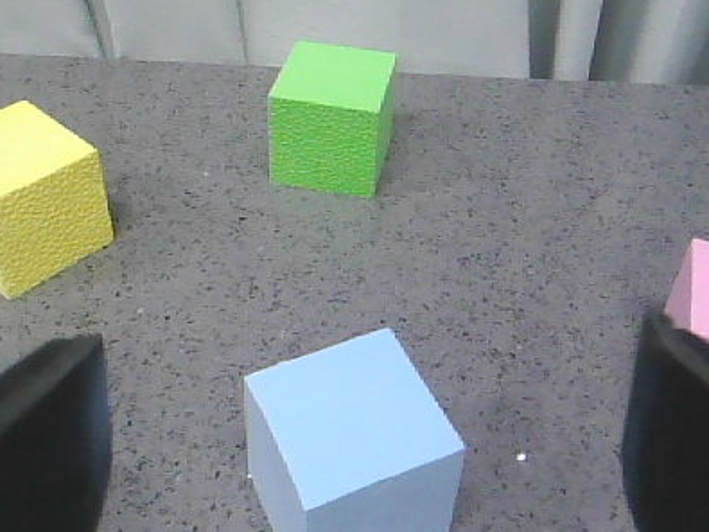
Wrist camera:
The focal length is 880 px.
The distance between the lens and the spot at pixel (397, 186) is 50.6 centimetres.
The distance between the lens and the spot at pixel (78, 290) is 43.7 centimetres.
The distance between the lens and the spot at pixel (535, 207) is 49.6 centimetres.
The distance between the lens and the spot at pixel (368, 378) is 32.7 centimetres.
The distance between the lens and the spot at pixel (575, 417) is 39.4 centimetres.
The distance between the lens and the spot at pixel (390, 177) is 51.1 centimetres.
